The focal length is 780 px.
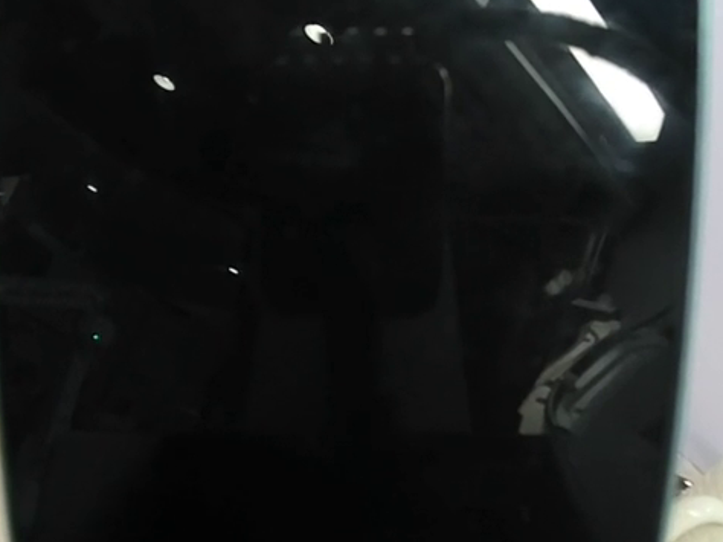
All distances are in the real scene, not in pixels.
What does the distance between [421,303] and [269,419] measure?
1.9 cm

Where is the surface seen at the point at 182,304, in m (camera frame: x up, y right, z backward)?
(-0.003, -0.017, -0.074)

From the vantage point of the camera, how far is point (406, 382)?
0.252 ft

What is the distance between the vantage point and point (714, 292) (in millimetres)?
588

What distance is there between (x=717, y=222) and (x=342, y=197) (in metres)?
0.58

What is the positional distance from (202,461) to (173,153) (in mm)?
31

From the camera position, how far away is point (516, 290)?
0.08 m

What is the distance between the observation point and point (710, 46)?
55.8 centimetres

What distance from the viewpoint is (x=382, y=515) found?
0.08 m

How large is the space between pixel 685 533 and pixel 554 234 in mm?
421

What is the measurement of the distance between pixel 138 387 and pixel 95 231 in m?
0.02

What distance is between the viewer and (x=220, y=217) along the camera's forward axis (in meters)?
0.07

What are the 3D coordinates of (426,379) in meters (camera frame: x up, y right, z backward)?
(-0.011, 0.006, -0.077)

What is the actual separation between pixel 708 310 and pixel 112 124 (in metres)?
0.60

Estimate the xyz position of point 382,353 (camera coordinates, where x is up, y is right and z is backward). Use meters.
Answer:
(-0.008, 0.002, -0.076)

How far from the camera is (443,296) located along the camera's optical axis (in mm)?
76

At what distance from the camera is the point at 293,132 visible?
0.240 ft

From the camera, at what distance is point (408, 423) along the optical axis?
0.08 metres
